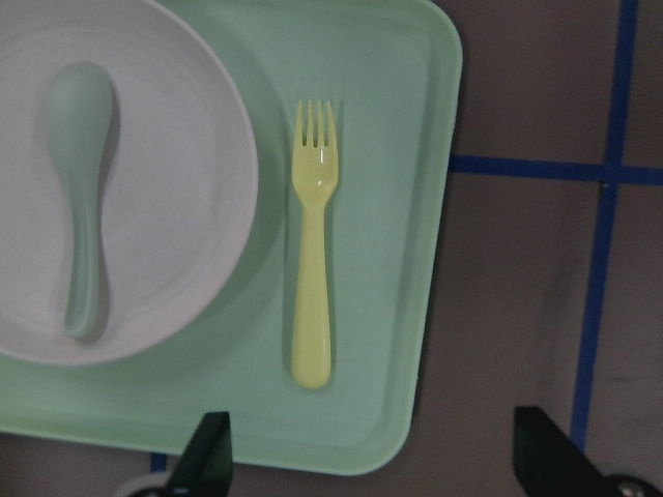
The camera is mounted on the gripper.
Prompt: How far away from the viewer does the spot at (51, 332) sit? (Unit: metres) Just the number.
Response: 0.273

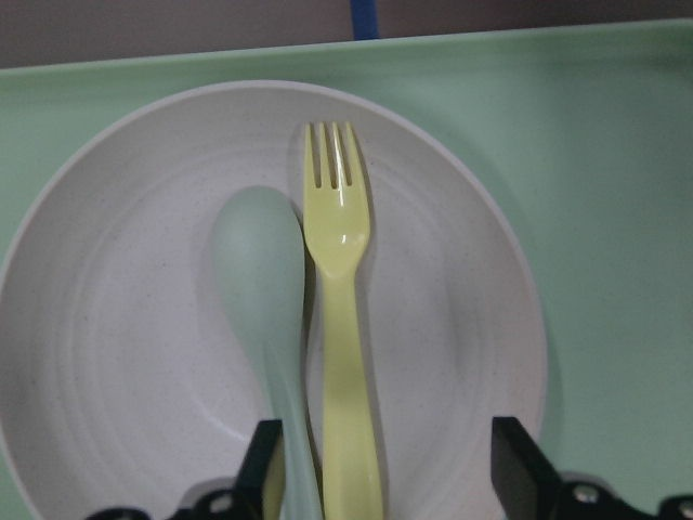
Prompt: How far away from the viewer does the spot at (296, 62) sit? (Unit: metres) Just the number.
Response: 0.203

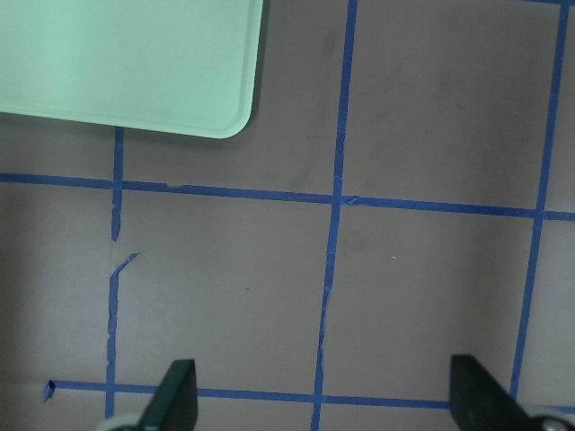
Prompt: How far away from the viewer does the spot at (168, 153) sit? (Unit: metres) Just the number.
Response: 0.460

